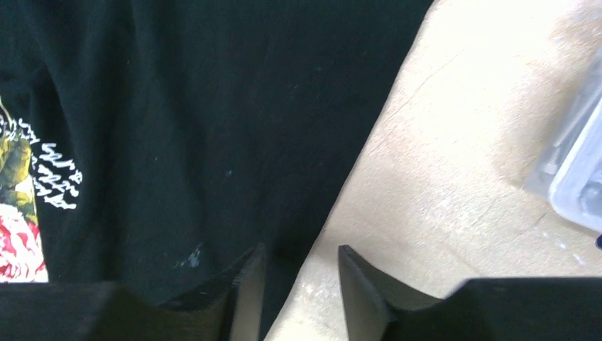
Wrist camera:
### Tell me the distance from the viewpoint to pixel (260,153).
16.3 cm

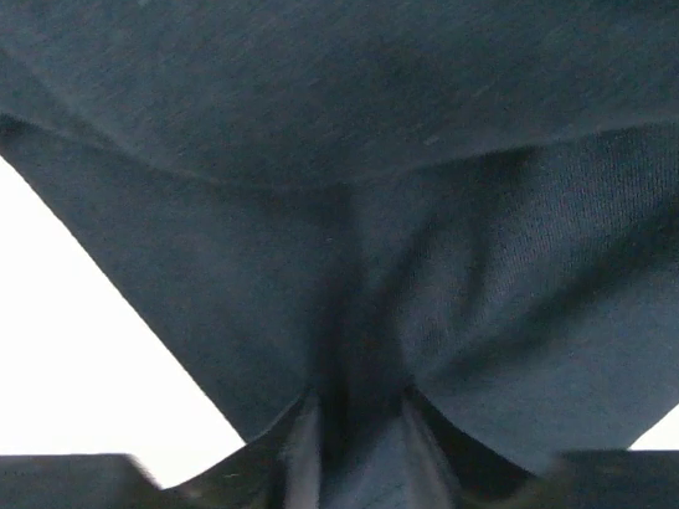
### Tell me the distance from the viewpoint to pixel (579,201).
11.6 cm

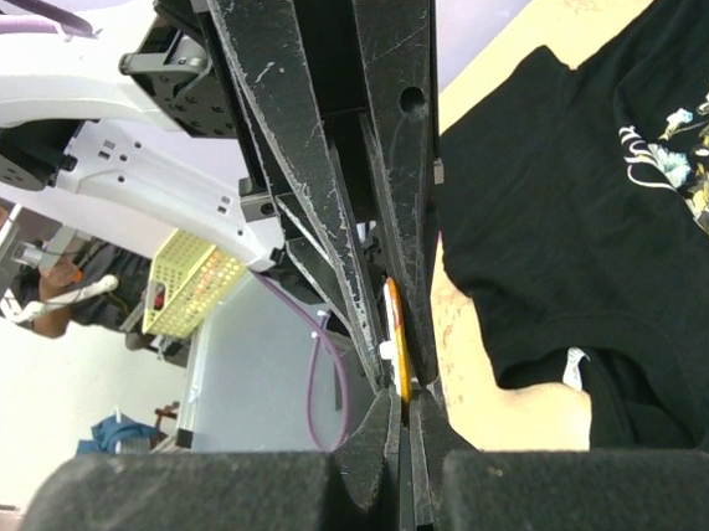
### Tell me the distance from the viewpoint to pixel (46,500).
3.4 cm

